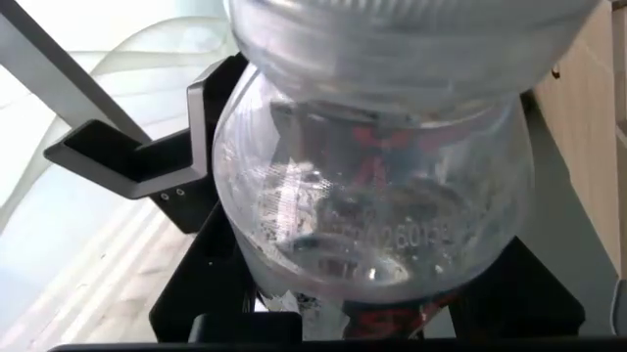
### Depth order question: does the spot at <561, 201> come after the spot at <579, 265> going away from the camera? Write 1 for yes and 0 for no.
1

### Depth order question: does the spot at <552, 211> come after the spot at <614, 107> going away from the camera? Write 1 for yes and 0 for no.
1

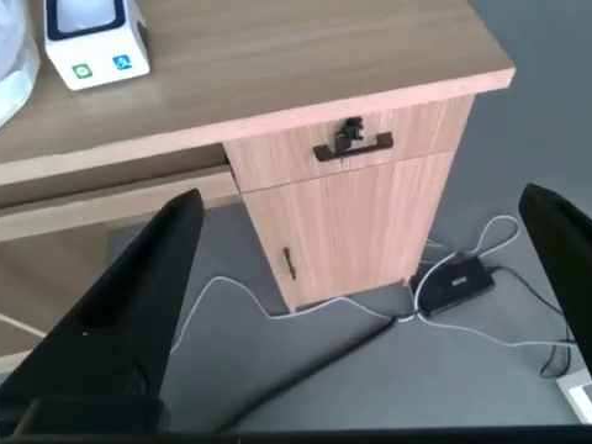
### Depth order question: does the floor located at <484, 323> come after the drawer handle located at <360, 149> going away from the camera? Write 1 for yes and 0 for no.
1

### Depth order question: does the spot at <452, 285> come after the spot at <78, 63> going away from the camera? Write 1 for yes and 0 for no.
1

